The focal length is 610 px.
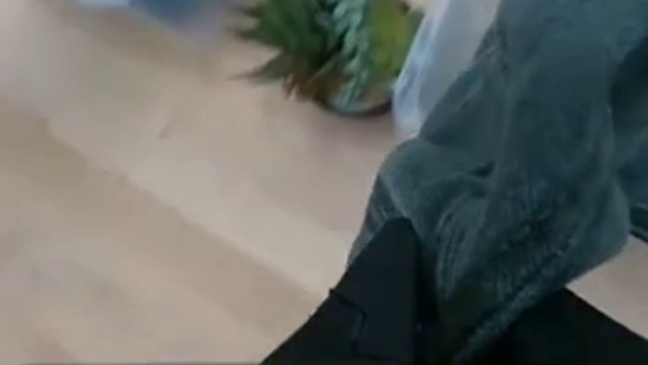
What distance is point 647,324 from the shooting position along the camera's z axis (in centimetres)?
41.7

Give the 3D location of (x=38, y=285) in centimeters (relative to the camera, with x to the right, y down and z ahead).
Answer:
(-24.2, 8.6, 53.9)

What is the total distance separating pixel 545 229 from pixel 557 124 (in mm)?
15

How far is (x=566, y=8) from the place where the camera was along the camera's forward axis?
0.088 meters

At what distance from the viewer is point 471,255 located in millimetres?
86

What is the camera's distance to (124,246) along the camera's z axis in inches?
20.67

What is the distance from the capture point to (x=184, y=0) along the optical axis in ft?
1.536

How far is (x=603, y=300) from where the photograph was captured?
0.427 m

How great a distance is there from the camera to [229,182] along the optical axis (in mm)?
511

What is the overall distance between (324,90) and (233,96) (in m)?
0.121

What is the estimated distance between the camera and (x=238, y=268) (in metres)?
0.496

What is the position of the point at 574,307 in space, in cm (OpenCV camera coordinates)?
(2.9, 1.5, 7.0)

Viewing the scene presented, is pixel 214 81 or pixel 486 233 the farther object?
pixel 214 81

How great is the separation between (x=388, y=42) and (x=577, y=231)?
356mm

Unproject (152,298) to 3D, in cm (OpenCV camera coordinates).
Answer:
(-13.8, 9.3, 51.1)

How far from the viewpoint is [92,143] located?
551 mm

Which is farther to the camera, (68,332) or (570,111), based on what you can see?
(68,332)

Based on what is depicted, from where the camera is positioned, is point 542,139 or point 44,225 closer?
point 542,139

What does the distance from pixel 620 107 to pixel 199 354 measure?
0.446 metres

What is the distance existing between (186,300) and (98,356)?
86 millimetres

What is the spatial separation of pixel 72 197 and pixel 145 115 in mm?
95
